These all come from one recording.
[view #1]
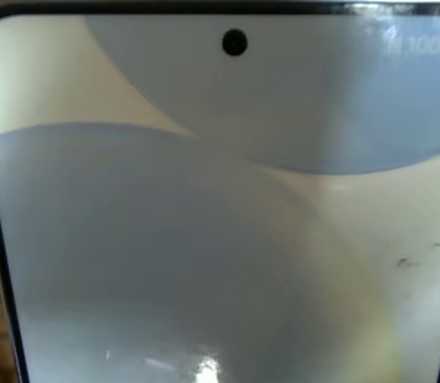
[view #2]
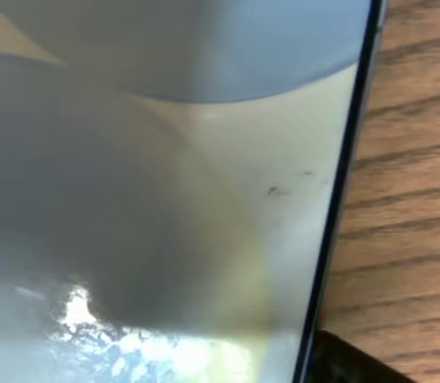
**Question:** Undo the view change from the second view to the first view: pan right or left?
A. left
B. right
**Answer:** B.

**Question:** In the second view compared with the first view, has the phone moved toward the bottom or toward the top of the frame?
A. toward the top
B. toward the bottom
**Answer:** A.

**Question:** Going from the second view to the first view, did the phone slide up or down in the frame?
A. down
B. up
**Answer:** A.

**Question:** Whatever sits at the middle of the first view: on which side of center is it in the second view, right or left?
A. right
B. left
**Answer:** B.

